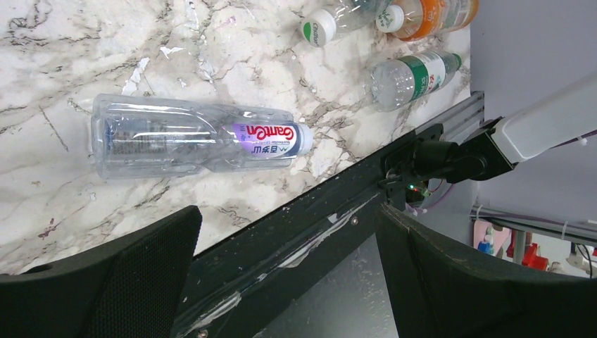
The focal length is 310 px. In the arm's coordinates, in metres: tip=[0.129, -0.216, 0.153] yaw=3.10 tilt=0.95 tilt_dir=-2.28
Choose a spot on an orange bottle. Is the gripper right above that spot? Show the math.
Orange bottle: pixel (413, 19)
Spot straight below the gripper: (185, 174)
Gap right in the picture ≈ 0.285 m
Gap up in the picture ≈ 0.166 m
Picture right, in the arm's axes = (cos(yaw), sin(yaw)) = (cos(3.10), sin(3.10)) = (-0.999, 0.042)
Picture up, in the arm's axes = (-sin(yaw), cos(yaw)) = (-0.042, -0.999)
Move = gap right × picture right + gap up × picture up = 0.285 × (-0.999, 0.042) + 0.166 × (-0.042, -0.999) = (-0.292, -0.154) m
Target = tip + move = (0.129, -0.216) + (-0.292, -0.154) = (-0.163, -0.370) m
Length of the move = √((-0.292)² + (-0.154)²) = 0.330 m
Lined up (within 0.02 m)? 0.330 ≥ 0.02, so no
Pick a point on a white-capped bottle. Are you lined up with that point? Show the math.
White-capped bottle: pixel (160, 137)
Spot straight below the gripper: (185, 174)
Gap right in the picture ≈ -0.024 m
Gap up in the picture ≈ 0.031 m
Picture right, in the arm's axes = (cos(yaw), sin(yaw)) = (cos(3.10), sin(3.10)) = (-0.999, 0.042)
Picture up, in the arm's axes = (-sin(yaw), cos(yaw)) = (-0.042, -0.999)
Move = gap right × picture right + gap up × picture up = -0.024 × (-0.999, 0.042) + 0.031 × (-0.042, -0.999) = (0.023, -0.032) m
Target = tip + move = (0.129, -0.216) + (0.023, -0.032) = (0.152, -0.248) m
Length of the move = √(0.023² + (-0.032)²) = 0.039 m
Lined up (within 0.02 m)? 0.039 ≥ 0.02, so no
